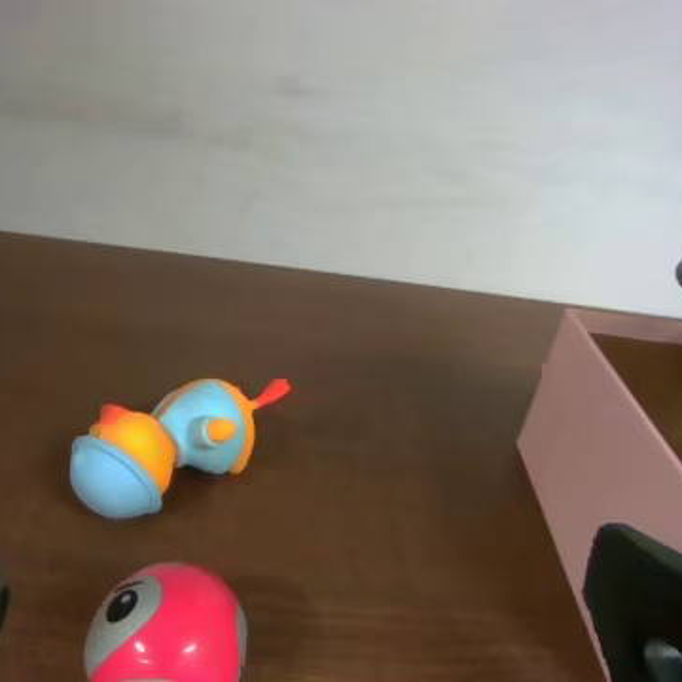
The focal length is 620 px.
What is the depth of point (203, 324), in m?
0.51
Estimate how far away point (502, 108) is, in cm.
54.6
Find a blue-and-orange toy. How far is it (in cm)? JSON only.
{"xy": [196, 434], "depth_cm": 32.9}
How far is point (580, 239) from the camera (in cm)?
60.0
